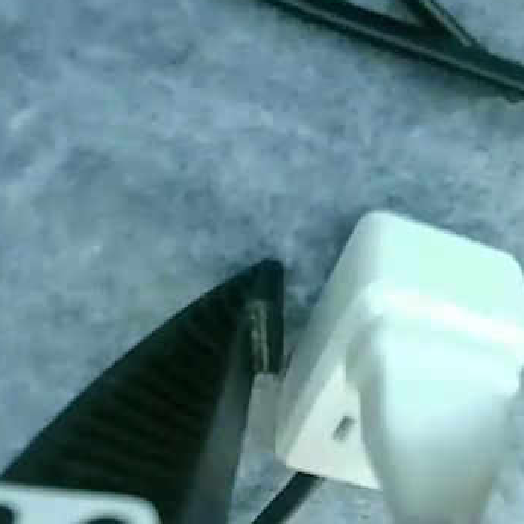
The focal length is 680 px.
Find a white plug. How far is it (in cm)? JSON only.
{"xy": [415, 351], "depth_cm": 9.3}
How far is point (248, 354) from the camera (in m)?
0.10
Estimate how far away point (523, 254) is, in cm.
11.4
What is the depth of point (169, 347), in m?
0.10
